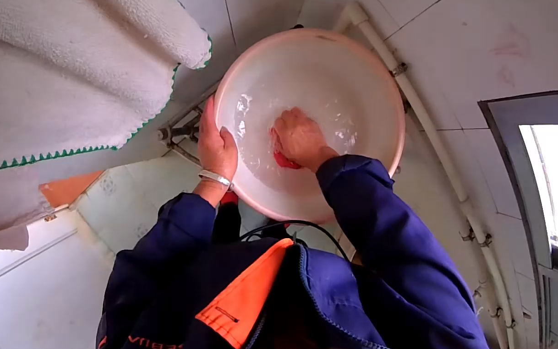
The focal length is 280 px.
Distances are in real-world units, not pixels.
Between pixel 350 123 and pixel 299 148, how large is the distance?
130 mm

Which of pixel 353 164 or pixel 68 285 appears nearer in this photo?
pixel 353 164

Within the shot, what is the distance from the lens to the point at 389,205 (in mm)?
363

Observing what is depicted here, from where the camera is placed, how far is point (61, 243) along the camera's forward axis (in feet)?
3.511

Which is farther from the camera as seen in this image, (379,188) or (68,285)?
(68,285)

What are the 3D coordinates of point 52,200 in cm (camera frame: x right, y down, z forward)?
(-128.6, 17.7, 122.0)

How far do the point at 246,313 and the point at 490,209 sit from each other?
0.521 meters

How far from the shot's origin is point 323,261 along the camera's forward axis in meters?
0.277

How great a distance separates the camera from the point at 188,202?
407 millimetres

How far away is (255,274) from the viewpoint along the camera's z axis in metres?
0.238

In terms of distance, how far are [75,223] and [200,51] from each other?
1.427m

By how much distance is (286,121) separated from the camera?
0.524 meters

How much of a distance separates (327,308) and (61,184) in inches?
60.80

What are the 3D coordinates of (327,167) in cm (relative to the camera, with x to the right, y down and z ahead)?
(8.1, -1.1, 47.3)

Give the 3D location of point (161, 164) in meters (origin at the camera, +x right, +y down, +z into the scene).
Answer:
(-0.542, -0.041, 1.221)

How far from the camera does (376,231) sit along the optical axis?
14.07 inches

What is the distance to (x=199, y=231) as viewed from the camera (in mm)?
395

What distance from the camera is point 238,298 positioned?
21.3 centimetres

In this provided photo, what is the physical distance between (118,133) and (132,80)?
0.569 feet

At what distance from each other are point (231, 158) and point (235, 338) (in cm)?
29.3
